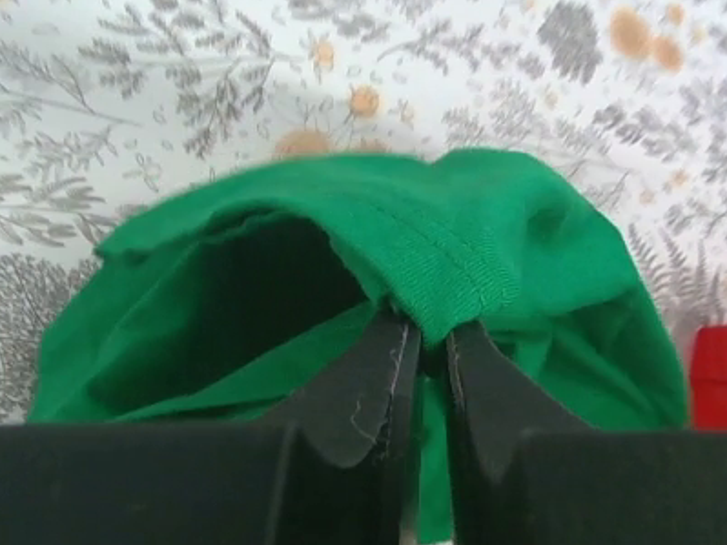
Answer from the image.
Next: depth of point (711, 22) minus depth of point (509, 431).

48.5 centimetres

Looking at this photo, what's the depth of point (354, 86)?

43.5 centimetres

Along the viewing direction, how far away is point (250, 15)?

41.3 centimetres

